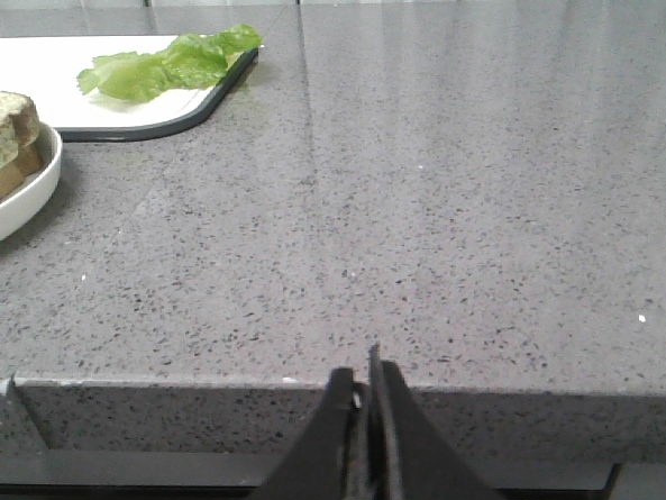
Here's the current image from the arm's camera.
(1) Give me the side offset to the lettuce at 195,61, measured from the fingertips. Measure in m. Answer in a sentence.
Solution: The off-center distance of the lettuce at 195,61 from the gripper centerline is 0.129 m to the left.
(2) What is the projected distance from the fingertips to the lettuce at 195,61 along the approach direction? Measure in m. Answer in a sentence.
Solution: The gripper's remaining advance to be level with the lettuce at 195,61 is 0.354 m.
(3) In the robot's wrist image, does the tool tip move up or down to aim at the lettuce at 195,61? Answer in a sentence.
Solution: In my own camera frame, to point at the lettuce at 195,61 I have to go up.
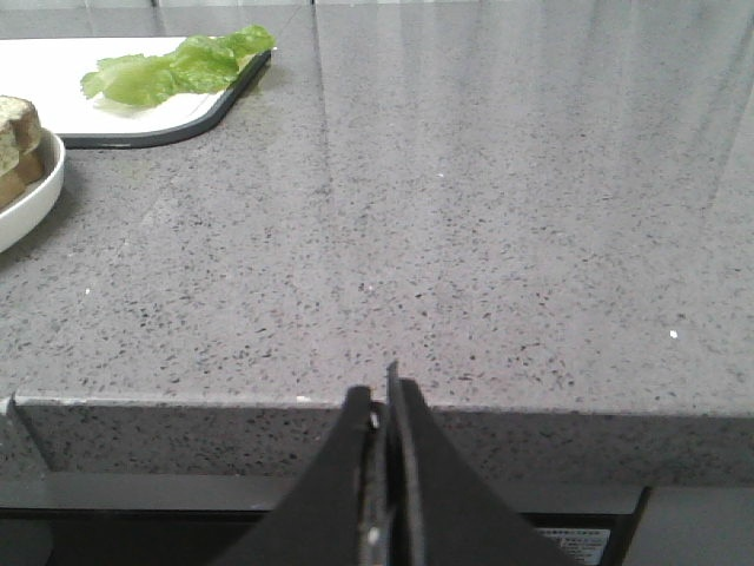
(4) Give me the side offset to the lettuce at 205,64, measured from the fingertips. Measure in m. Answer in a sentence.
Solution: The off-center distance of the lettuce at 205,64 from the gripper centerline is 0.128 m to the left.
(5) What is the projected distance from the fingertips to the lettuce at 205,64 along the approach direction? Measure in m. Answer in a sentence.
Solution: The gripper's remaining advance to be level with the lettuce at 205,64 is 0.353 m.
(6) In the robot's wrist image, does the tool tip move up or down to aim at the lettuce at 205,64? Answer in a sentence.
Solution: In my own camera frame, to point at the lettuce at 205,64 I have to go up.
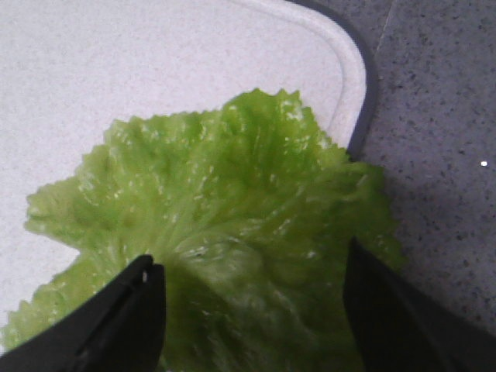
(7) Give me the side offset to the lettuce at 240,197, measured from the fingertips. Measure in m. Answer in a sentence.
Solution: The off-center distance of the lettuce from the gripper centerline is 0.005 m to the left.
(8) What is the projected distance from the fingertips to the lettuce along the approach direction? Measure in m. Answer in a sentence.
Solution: The gripper's remaining advance to be level with the lettuce is 0.028 m.
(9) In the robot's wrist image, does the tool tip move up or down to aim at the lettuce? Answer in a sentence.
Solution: In my own camera frame, to point at the lettuce I have to go up.
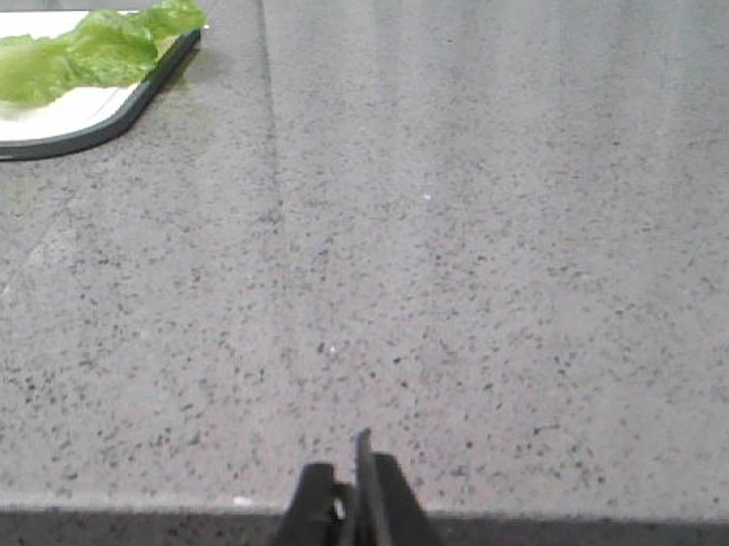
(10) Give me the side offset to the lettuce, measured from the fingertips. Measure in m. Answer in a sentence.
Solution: The off-center distance of the lettuce from the gripper centerline is 0.129 m to the left.
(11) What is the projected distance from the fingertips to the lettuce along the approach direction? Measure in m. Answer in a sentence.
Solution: The gripper's remaining advance to be level with the lettuce is 0.353 m.
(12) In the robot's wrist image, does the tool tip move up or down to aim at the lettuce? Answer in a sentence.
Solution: In my own camera frame, to point at the lettuce I have to go up.
